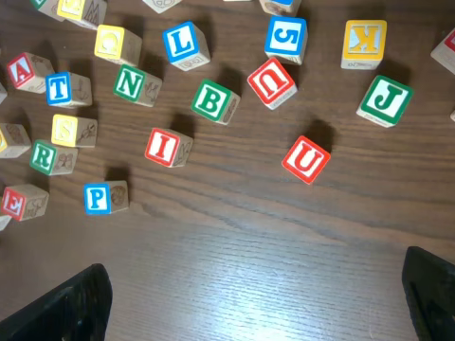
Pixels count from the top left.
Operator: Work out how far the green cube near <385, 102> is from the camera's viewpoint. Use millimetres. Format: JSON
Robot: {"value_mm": 235}
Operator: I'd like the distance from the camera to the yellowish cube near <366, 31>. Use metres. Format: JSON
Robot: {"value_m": 0.236}
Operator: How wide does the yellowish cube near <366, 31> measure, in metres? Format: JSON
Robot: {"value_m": 0.030}
